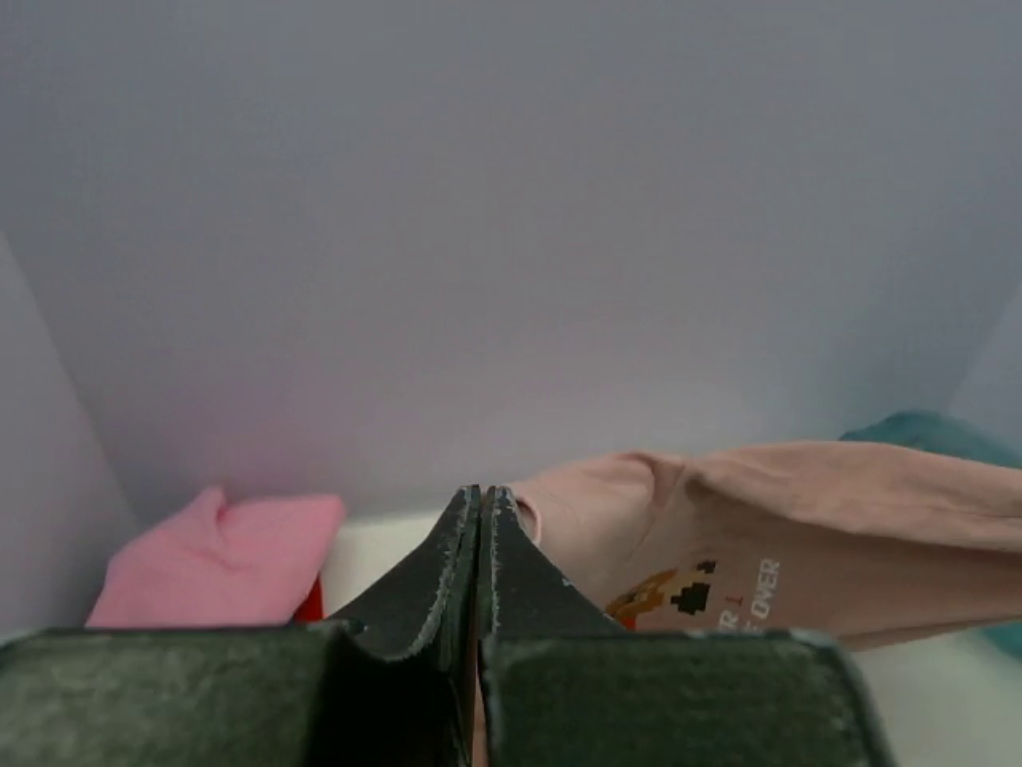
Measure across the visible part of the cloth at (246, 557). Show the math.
Actual size ≈ 20.6 cm
Endpoints: (114, 557), (324, 557)
Apparent size = 324 - 114 = 210 px
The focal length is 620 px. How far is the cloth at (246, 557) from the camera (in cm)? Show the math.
Depth = focal length × actual size / apparent size = 620 × 20.6 / 210 = 60.8 cm
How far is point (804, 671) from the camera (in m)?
0.032
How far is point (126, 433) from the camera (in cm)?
69.9
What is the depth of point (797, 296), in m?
0.788
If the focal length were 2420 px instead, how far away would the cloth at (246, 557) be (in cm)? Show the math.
Depth = focal length × actual size / apparent size = 2420 × 20.6 / 210 = 237.4 cm
